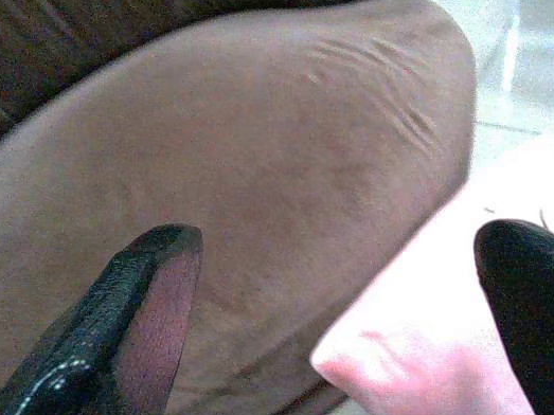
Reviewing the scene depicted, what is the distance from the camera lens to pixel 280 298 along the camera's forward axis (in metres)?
0.34

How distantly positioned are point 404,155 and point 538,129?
0.62 metres

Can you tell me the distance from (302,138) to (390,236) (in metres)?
0.12

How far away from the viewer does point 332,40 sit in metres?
0.49

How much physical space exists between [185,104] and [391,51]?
0.751ft

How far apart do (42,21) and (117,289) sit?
0.66m

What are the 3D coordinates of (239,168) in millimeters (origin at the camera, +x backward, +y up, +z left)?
(-385, 34, 32)

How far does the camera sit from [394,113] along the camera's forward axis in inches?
15.98

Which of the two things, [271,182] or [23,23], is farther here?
[23,23]

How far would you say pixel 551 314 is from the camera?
71 millimetres

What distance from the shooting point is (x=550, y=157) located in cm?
37.5

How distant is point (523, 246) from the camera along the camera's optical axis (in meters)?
0.08

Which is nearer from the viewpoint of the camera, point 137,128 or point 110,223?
point 110,223

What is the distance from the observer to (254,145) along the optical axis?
0.40 metres

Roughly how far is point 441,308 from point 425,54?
0.28 meters

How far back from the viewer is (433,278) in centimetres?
32.9

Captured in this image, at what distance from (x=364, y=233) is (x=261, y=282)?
0.306ft

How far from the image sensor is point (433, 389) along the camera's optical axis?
312 mm

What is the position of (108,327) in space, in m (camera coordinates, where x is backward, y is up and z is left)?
(-0.064, -0.017, 0.024)

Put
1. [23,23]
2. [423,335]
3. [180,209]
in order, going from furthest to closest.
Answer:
[23,23], [180,209], [423,335]

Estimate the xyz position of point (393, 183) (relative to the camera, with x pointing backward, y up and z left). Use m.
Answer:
(-0.371, 0.021, -0.101)

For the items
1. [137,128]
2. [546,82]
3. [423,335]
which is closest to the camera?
[423,335]

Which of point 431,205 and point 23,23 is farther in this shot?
point 23,23
